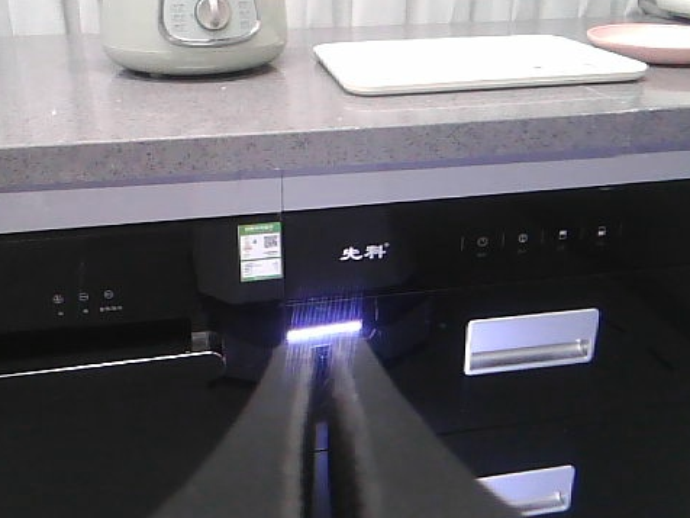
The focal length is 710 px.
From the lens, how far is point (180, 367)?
75.5 cm

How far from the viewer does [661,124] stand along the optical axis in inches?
30.07

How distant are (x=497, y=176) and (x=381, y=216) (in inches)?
5.16

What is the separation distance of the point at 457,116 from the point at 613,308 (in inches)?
12.77

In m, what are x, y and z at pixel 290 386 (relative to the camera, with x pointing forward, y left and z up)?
(0.099, 0.007, -0.017)

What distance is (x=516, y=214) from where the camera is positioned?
79.3 centimetres

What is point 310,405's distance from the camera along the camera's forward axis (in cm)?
10.2

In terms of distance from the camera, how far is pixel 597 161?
0.783 meters

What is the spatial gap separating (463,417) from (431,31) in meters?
0.673

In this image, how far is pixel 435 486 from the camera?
0.077 meters

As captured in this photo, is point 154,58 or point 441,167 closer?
point 441,167

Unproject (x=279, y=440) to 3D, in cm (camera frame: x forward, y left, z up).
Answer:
(8.6, 0.8, -2.1)

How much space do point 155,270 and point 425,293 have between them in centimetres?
29.9

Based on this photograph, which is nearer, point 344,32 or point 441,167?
point 441,167

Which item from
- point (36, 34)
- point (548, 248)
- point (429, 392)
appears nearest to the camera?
point (548, 248)

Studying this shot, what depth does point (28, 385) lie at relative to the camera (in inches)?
28.88

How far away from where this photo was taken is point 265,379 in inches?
3.94

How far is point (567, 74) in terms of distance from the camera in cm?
85.5

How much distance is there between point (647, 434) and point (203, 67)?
745 mm

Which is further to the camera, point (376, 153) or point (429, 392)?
point (429, 392)

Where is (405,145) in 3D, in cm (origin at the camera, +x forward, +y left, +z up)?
(71.5, -6.1, 11.4)

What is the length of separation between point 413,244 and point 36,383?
419 mm

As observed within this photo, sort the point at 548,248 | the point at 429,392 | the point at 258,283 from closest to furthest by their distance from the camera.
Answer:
the point at 258,283 < the point at 548,248 < the point at 429,392
